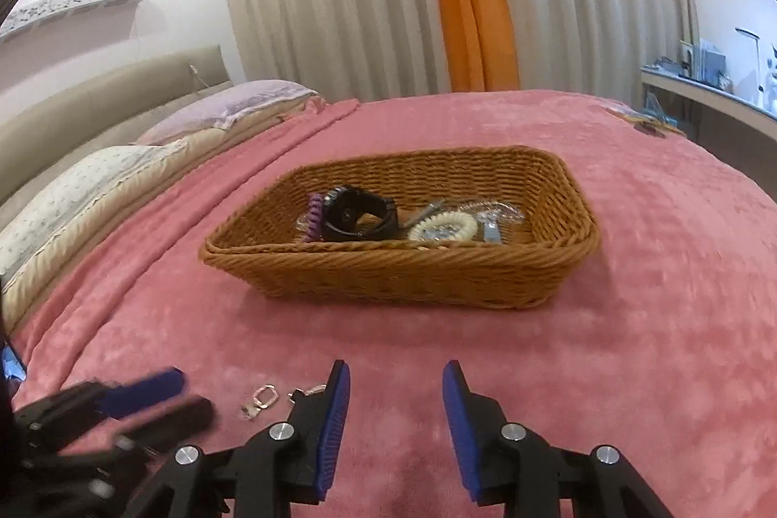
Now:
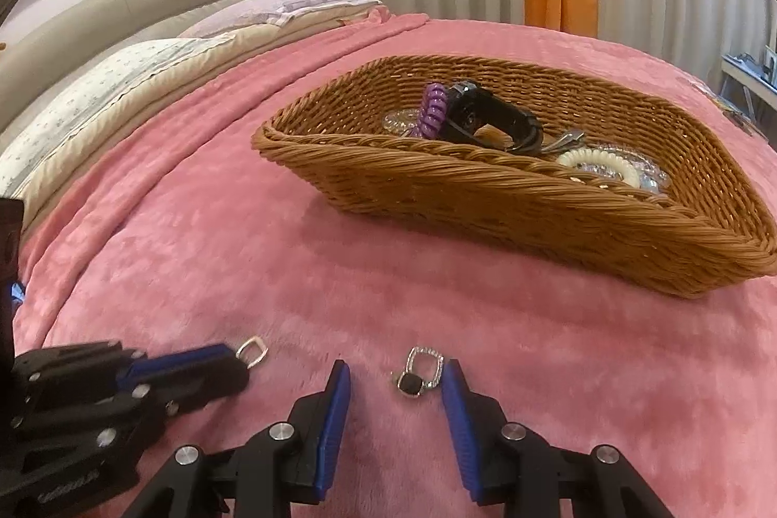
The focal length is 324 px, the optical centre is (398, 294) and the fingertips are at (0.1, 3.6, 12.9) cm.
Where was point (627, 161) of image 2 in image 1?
[475, 214]
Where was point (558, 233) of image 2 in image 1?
[398, 285]
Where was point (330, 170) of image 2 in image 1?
[246, 270]
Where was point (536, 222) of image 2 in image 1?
[379, 282]
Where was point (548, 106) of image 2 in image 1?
[420, 184]
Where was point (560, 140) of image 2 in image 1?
[422, 212]
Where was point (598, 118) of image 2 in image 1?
[463, 181]
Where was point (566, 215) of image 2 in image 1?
[395, 273]
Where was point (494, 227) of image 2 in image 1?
[356, 291]
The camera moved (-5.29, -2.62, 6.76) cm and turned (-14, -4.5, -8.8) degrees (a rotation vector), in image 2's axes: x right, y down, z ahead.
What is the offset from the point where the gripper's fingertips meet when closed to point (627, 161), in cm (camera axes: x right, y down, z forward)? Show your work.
Same point in image 1: (475, 214)
Lens distortion: too large to triangulate
Depth ~ 15.6 cm
Right of the camera ~ 14.8 cm
Down from the camera ~ -8.6 cm
Offset = (right, down, depth) - fingertips = (14.8, -8.6, 15.6) - (0.1, 3.6, 12.9) = (14.7, -12.2, 2.7) cm
Between the fingers? no
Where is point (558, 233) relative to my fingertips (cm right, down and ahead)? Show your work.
Same point in image 1: (398, 285)
Lens distortion: too large to triangulate
Depth ~ 12.9 cm
Right of the camera ~ 7.1 cm
Down from the camera ~ -2.7 cm
Offset = (right, down, depth) - fingertips = (7.1, -2.7, 12.9) - (0.1, 3.6, 12.9) = (7.0, -6.3, 0.0) cm
Between the fingers? no
